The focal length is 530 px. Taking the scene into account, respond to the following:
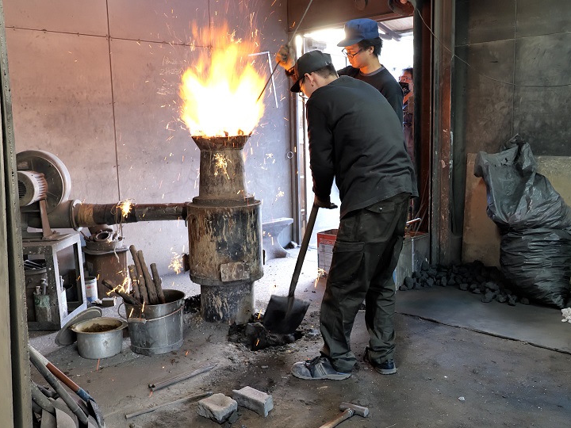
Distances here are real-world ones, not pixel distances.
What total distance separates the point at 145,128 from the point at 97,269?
1.67 metres

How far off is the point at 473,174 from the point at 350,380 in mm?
3019

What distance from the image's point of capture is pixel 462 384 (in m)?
3.34

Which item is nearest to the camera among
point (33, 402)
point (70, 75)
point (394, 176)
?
point (33, 402)

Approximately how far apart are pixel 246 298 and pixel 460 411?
2011mm

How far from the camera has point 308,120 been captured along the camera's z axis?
3.40 meters

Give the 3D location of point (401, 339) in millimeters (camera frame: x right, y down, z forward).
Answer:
(893, 966, 4089)

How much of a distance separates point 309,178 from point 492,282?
3126 millimetres

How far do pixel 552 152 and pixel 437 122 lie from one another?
1122 mm

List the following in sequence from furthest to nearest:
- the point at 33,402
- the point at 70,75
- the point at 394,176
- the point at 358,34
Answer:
the point at 70,75
the point at 358,34
the point at 394,176
the point at 33,402

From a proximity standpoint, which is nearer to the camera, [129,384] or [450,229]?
[129,384]

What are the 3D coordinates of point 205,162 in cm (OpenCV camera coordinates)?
(-64, -42, 429)

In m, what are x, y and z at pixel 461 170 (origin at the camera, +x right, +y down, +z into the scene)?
(1.89, -0.47, 5.69)

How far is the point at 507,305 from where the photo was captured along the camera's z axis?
4773mm

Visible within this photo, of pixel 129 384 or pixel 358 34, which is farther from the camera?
pixel 358 34

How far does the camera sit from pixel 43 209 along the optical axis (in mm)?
4524

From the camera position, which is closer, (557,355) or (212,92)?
(557,355)

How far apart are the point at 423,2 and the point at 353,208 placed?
3274 mm

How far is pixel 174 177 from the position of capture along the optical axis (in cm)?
616

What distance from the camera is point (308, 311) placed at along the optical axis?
15.7 feet

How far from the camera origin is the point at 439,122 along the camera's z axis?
549 cm

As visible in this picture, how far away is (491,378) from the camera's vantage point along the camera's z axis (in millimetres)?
3420

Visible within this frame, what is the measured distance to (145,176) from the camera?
19.4 feet
